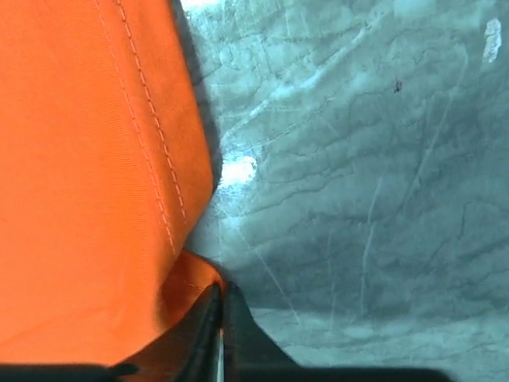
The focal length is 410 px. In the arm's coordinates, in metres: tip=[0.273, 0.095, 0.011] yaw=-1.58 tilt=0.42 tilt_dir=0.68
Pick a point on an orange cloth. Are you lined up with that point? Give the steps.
Orange cloth: pixel (56, 169)
Going straight down, the gripper lands at: (224, 293)
Offset right in the picture ≈ -0.058 m
Offset up in the picture ≈ 0.043 m
Picture right, in the arm's axes = (cos(yaw), sin(yaw)) = (cos(-1.58), sin(-1.58)) = (-0.009, -1.000)
Picture up, in the arm's axes = (-sin(yaw), cos(yaw)) = (1.000, -0.009)
Move = offset right × picture right + offset up × picture up = -0.058 × (-0.009, -1.000) + 0.043 × (1.000, -0.009) = (0.044, 0.058) m
Target = tip + move = (0.273, 0.095) + (0.044, 0.058) = (0.317, 0.153) m
Distance to move = √(0.044² + 0.058²) = 0.073 m
Lined up (within 0.02 m)? 0.073 ≥ 0.02, so no
